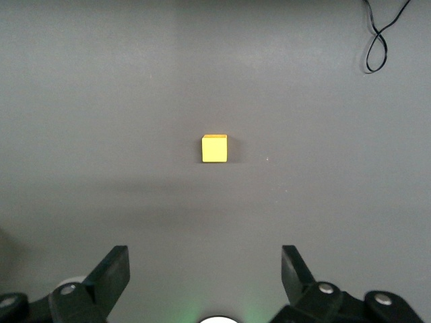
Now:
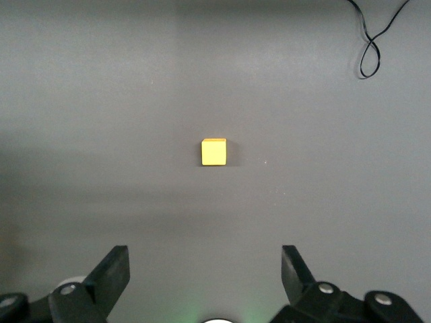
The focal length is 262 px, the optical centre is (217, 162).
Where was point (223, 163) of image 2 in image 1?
[224, 159]
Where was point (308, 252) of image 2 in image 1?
[309, 250]
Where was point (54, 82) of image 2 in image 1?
[49, 76]
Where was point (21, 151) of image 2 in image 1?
[17, 146]
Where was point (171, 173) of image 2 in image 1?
[170, 170]
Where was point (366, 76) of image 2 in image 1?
[372, 70]
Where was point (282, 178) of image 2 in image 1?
[284, 175]
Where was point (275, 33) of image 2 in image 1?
[279, 25]
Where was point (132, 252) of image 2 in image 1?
[132, 251]
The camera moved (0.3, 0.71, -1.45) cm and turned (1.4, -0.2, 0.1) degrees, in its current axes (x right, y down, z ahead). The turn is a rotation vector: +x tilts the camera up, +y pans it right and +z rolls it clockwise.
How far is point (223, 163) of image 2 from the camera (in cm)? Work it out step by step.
Same point in image 1: (224, 159)
Lens distortion: small
Corrected for the turn = (224, 159) rotated by (-1.4, 0.2, -0.1) degrees = (225, 165)
Disparity in x = 225 - 223 = 2 px, too small to triangulate
Estimated depth ≈ 55.2 cm
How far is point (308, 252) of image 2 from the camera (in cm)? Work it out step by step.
Same point in image 1: (309, 250)
Lens distortion: small
Corrected for the turn = (309, 250) rotated by (-1.4, 0.2, -0.1) degrees = (311, 257)
Disparity in y = 257 - 252 = 5 px, too small to triangulate
Estimated depth ≈ 63.5 cm
